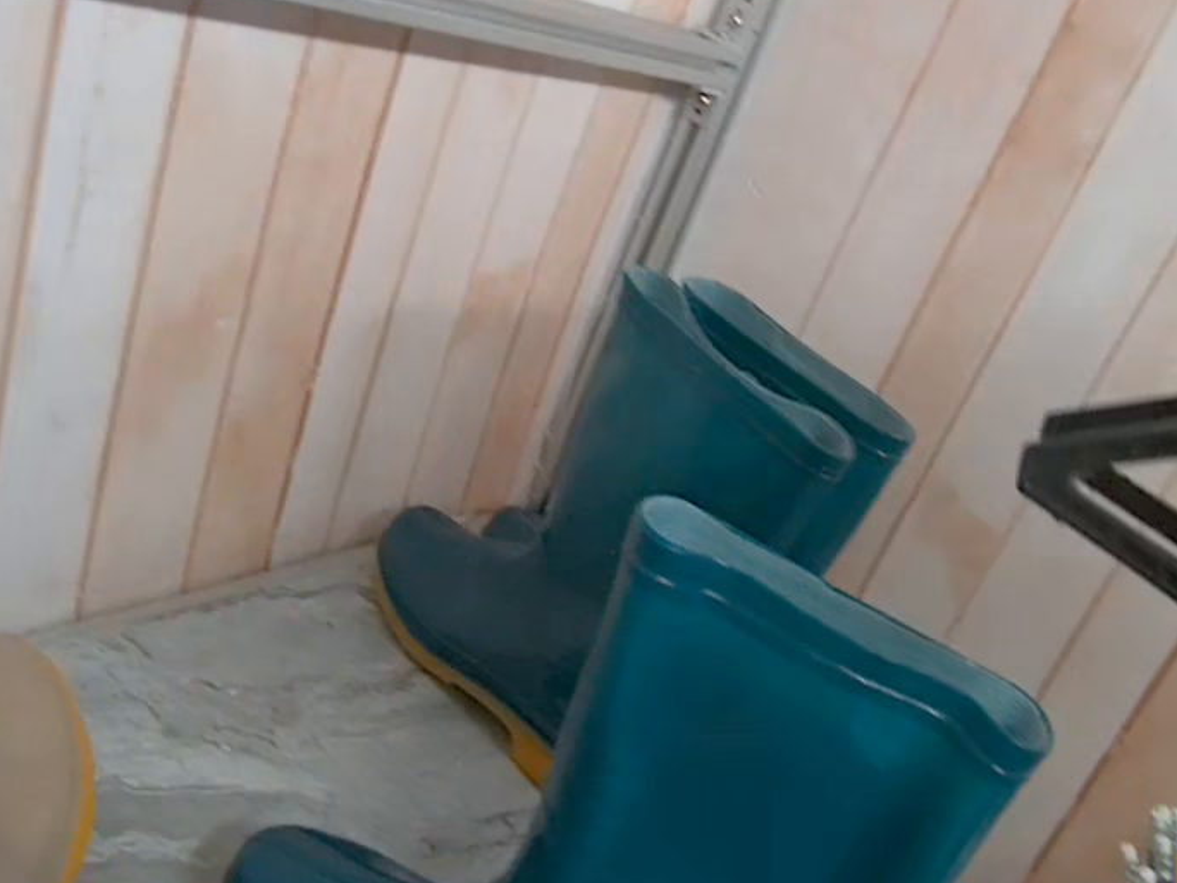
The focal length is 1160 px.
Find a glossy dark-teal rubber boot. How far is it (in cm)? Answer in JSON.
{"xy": [723, 419], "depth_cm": 57.9}
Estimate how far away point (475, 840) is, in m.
0.617
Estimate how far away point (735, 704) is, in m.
0.412
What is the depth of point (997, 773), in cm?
39.0
